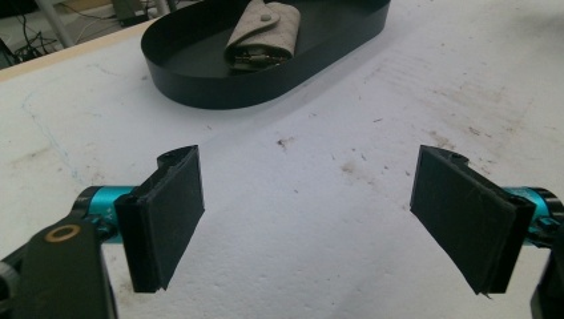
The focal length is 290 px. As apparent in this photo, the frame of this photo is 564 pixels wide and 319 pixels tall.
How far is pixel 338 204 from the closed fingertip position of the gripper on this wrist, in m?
0.067

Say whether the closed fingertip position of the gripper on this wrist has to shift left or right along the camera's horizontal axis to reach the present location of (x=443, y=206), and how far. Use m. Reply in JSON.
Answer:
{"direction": "right", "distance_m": 0.040}

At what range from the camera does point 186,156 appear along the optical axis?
0.095 metres

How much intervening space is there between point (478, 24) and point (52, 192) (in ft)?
1.505

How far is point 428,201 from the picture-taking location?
0.319 feet

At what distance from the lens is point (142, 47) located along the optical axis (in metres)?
0.245

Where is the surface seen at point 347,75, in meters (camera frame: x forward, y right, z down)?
(0.270, 0.063, -0.079)

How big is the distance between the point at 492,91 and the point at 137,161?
0.296 meters

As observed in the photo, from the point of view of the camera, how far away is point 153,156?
198 millimetres

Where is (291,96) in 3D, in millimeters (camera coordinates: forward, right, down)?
(246, 10, -53)

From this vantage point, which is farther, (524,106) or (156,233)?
(524,106)

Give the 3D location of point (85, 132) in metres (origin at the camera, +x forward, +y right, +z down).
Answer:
(0.217, -0.148, -0.020)

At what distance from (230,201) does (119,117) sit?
12.7cm

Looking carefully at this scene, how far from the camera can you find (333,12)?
358 mm

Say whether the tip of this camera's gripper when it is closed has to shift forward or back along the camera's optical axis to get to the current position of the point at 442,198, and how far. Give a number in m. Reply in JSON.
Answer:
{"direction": "back", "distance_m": 0.022}

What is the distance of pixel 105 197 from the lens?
0.076m

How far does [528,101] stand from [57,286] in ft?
1.046

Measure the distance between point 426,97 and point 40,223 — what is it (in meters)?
0.287

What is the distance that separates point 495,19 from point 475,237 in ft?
1.332

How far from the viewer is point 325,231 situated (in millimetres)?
159

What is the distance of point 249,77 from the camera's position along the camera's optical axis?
21.9 centimetres

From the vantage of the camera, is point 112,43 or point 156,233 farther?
point 112,43

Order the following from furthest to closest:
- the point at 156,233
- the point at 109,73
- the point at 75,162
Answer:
the point at 109,73, the point at 75,162, the point at 156,233

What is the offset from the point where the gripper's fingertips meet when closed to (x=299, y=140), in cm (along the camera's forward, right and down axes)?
(9.7, 0.3, -2.0)

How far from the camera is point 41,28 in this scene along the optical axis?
1.654 m

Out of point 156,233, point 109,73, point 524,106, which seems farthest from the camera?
point 109,73

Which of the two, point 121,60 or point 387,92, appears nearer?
point 387,92
